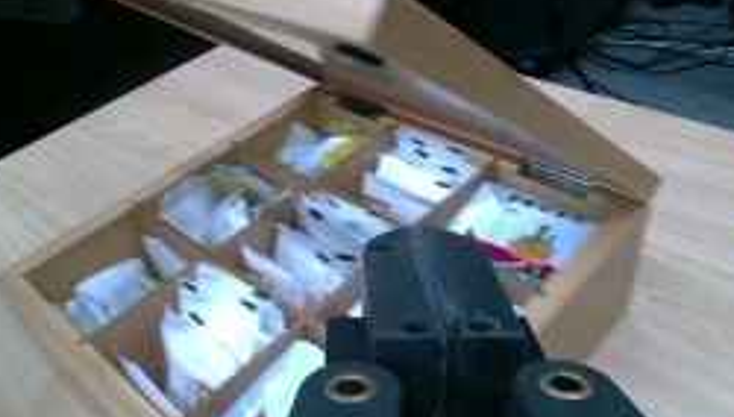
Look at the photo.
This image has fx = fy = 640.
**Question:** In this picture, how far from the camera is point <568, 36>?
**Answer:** It's 1735 millimetres away.

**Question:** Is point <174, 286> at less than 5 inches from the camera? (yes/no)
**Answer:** No

